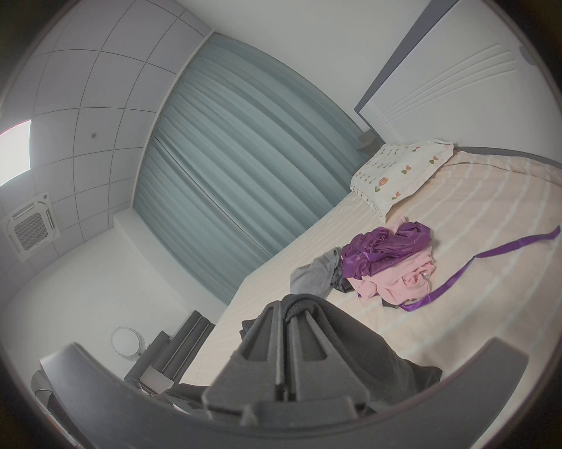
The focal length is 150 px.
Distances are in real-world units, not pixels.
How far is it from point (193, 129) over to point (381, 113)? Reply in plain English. The estimated distance from point (381, 113) to point (193, 129) is 6.4 ft.
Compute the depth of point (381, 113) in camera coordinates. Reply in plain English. In this image, the depth of point (381, 113) is roughly 2.1 ft.
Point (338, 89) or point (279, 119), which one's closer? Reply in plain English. The nearer to the camera, of point (279, 119) and point (338, 89), is point (338, 89).
